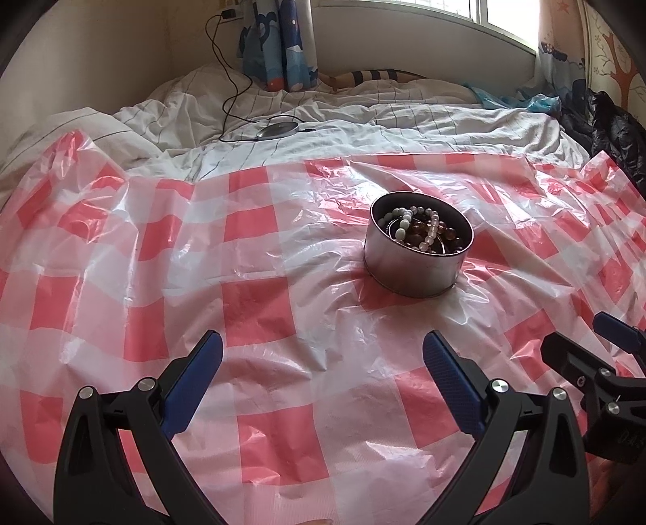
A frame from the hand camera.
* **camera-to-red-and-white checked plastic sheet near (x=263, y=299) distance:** 20.1 cm
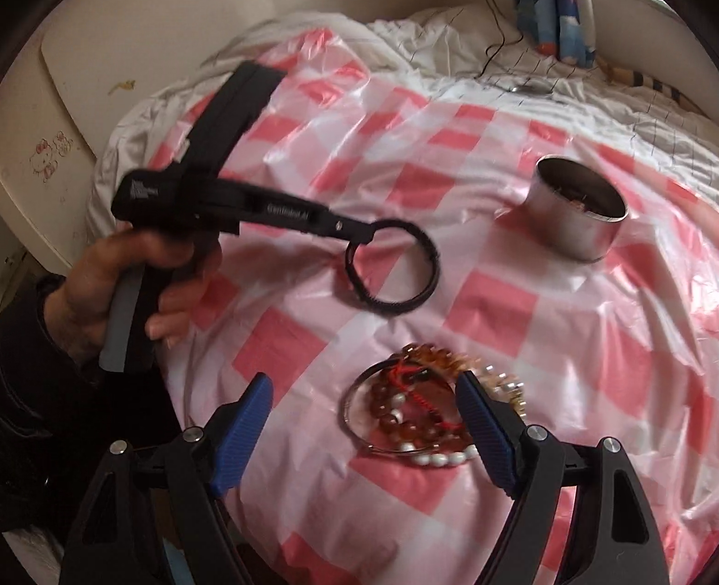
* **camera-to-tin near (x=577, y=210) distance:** 16.3 cm
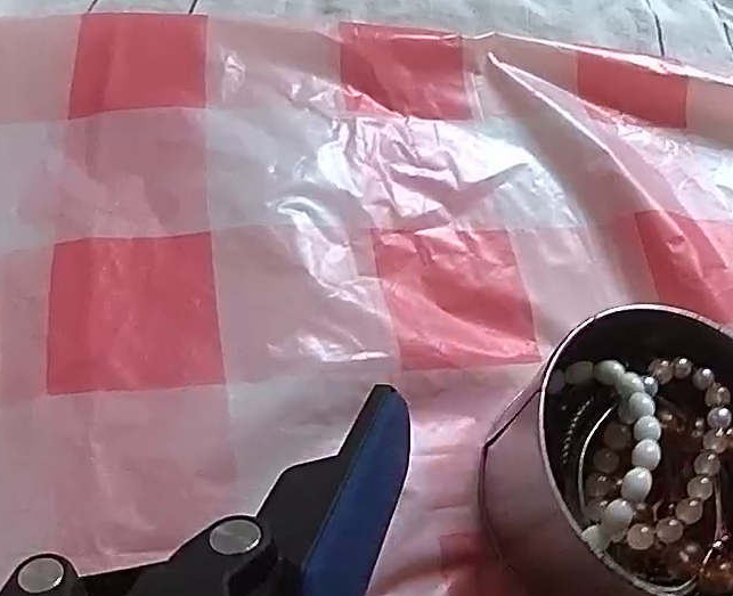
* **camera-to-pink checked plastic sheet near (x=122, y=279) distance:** 22.2 cm
